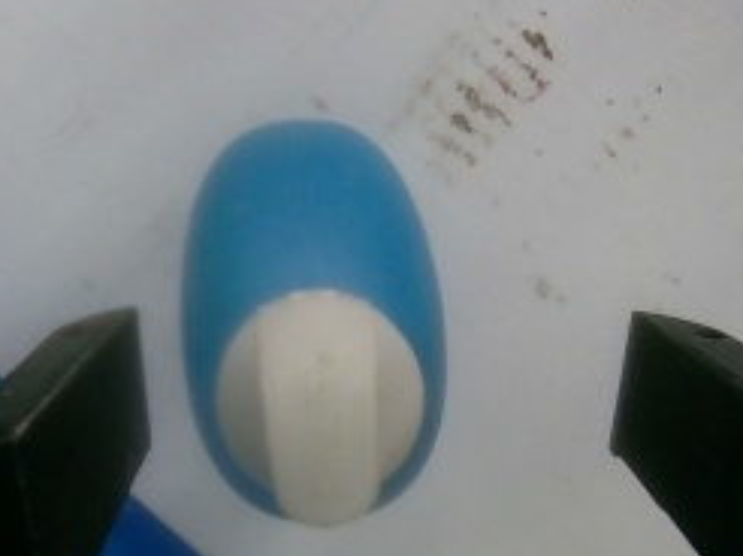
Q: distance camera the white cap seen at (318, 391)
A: About 0.095 m
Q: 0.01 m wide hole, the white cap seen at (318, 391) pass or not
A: No
